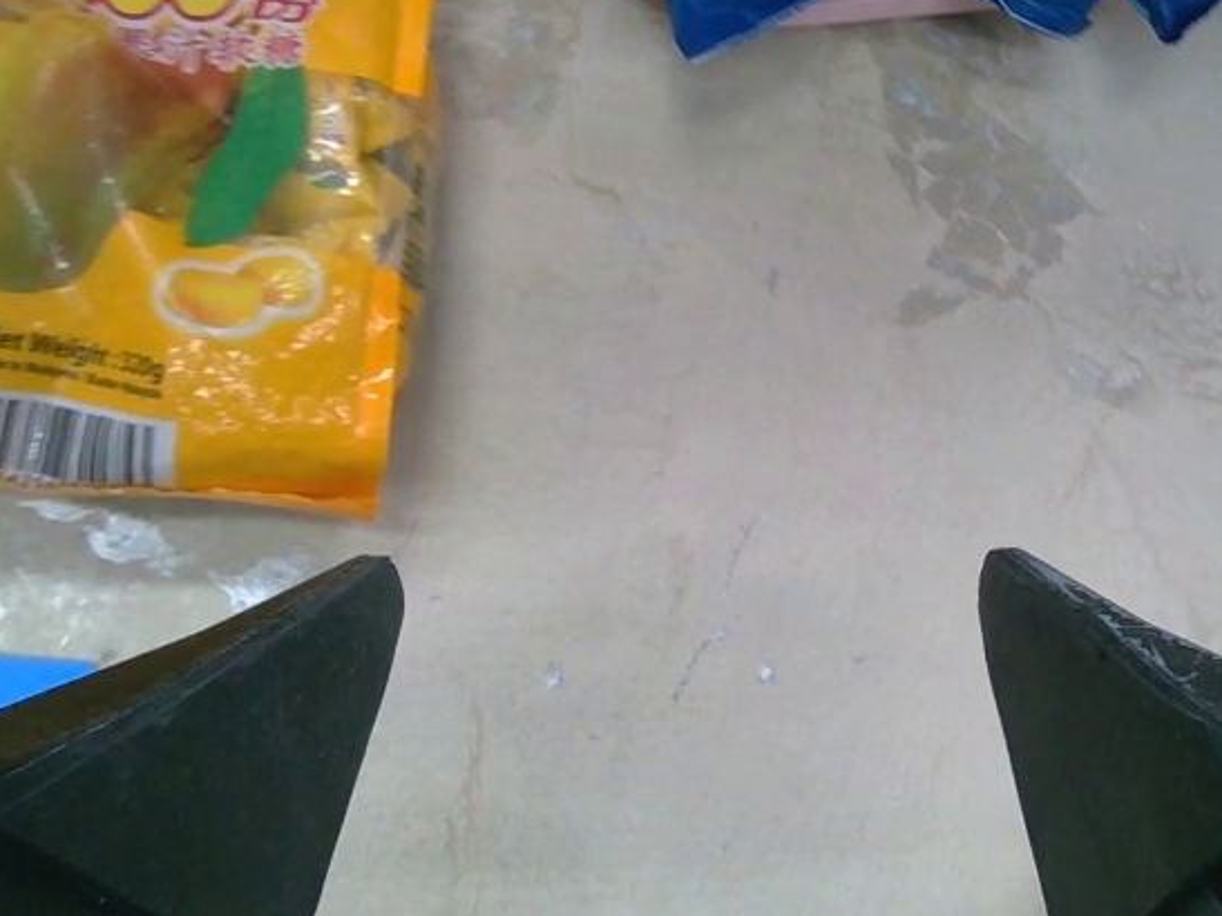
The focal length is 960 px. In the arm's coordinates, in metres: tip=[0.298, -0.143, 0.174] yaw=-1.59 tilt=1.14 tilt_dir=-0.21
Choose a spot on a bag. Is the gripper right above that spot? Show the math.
Bag: at (103, 260)
Spot straight below the gripper: (519, 621)
Error right in the picture ≈ -0.107 m
Error up in the picture ≈ 0.072 m
Picture right, in the arm's axes = (cos(yaw), sin(yaw)) = (cos(-1.59), sin(-1.59)) = (-0.019, -1.000)
Picture up, in the arm's axes = (-sin(yaw), cos(yaw)) = (1.000, -0.019)
Move = error right × picture right + error up × picture up = -0.107 × (-0.019, -1.000) + 0.072 × (1.000, -0.019) = (0.074, 0.106) m
New position = tip + move = (0.298, -0.143) + (0.074, 0.106) = (0.372, -0.037) m
Length of the move = √(0.074² + 0.106²) = 0.129 m
Lined up (within 0.02 m)? 0.129 ≥ 0.02, so no
